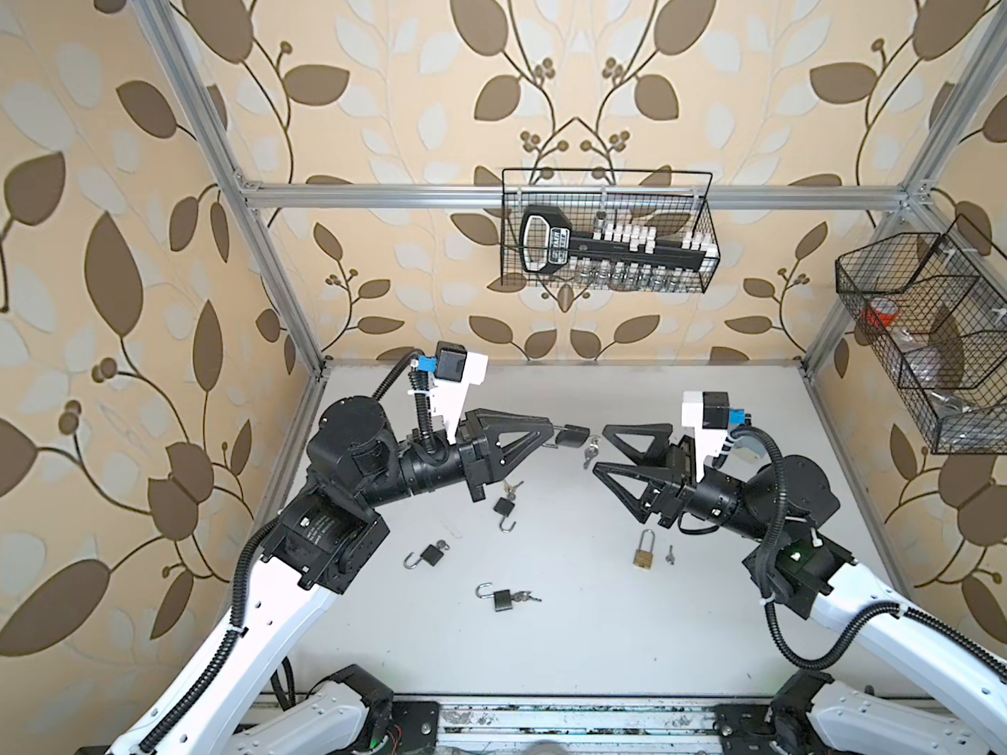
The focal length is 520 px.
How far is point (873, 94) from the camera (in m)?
0.821
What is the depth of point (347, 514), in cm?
47.6
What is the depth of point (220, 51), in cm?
79.1
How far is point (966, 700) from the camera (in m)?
0.435
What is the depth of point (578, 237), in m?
0.851
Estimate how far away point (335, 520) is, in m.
0.461
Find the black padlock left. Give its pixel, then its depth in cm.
(430, 555), 93.2 cm
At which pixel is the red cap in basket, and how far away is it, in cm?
(883, 312), 89.2 cm
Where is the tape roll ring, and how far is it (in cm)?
(546, 747), 74.2 cm
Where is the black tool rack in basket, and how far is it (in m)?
(609, 252), 0.865 m
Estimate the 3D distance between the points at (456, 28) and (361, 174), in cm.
28.8
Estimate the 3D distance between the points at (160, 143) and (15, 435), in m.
0.479
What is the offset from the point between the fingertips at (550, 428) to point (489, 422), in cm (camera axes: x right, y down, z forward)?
-6.2, -0.6, -3.6
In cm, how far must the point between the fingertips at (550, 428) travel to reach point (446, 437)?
11.4
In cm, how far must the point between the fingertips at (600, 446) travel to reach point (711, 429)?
12.3
